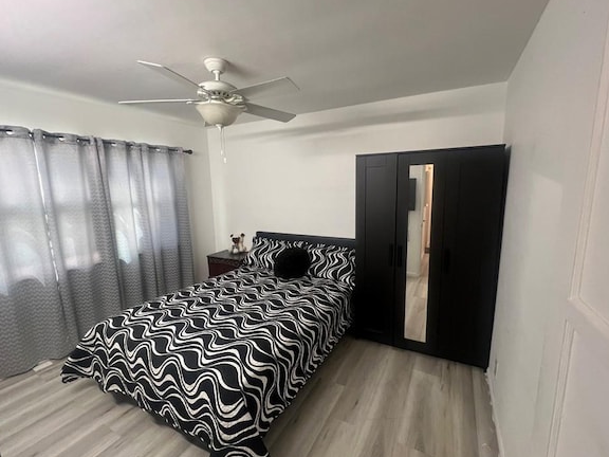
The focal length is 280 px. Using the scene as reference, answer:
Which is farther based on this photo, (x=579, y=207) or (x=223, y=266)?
(x=223, y=266)

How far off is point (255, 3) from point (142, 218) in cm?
262

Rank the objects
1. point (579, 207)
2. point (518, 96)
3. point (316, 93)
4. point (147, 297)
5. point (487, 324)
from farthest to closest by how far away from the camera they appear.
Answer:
point (147, 297) → point (316, 93) → point (487, 324) → point (518, 96) → point (579, 207)

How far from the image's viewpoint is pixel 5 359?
230cm

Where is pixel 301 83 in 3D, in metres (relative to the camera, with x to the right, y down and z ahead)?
(-0.02, -1.19, 2.28)

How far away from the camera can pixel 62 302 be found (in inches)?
102

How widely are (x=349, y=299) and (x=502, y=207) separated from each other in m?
1.47

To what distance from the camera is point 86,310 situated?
2.74m

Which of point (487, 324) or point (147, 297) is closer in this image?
point (487, 324)

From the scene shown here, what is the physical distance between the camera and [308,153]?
10.8 ft

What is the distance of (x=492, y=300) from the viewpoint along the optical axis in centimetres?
207

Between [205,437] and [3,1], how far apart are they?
2315mm

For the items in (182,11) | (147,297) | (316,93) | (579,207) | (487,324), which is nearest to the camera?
(579,207)

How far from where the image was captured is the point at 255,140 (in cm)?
365

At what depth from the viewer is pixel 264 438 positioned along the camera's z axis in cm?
175

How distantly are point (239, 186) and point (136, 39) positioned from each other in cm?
233

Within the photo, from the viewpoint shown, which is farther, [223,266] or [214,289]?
[223,266]

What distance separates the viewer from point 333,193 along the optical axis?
3196 millimetres

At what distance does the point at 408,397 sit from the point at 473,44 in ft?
7.90

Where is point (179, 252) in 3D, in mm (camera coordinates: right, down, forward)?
(-1614, 309, 3616)

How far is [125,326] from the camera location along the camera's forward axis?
1.95m

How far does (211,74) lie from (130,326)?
1.92 metres

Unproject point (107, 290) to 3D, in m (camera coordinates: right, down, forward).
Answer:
(-2.00, 0.63, 2.86)
